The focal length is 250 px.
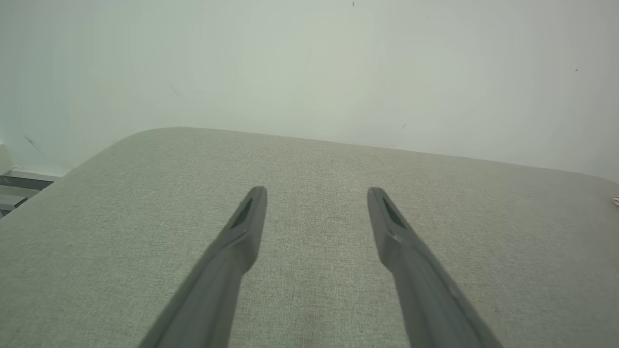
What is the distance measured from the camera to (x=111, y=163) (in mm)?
347

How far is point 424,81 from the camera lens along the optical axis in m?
0.606

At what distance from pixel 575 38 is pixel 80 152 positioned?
132.5 centimetres

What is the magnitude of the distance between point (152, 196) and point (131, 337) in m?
0.160

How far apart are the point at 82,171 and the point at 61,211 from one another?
0.318ft

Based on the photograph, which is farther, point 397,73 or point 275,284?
point 397,73

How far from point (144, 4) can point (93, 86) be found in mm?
251

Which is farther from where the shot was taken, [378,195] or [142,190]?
[142,190]

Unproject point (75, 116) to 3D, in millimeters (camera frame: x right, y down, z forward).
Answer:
(-636, -157, 648)

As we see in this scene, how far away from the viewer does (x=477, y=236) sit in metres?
0.272

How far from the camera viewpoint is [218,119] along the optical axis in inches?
25.76

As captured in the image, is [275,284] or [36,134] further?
[36,134]

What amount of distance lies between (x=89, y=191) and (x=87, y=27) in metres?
0.509

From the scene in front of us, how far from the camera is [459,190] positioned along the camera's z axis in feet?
1.166

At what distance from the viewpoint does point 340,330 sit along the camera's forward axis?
179mm

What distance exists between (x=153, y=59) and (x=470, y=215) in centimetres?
71.3

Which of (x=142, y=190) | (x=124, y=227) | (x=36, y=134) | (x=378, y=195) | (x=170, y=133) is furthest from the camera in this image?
(x=36, y=134)

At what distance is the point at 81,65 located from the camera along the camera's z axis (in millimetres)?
586

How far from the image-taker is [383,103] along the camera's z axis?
63.2cm

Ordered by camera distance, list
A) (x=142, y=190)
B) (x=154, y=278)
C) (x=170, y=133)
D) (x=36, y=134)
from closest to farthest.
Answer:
(x=154, y=278), (x=142, y=190), (x=170, y=133), (x=36, y=134)

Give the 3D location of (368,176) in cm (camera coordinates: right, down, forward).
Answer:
(8.6, 0.4, 35.9)

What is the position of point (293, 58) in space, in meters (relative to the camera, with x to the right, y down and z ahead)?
(-0.036, -0.269, 0.586)

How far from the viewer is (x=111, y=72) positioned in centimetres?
59.6
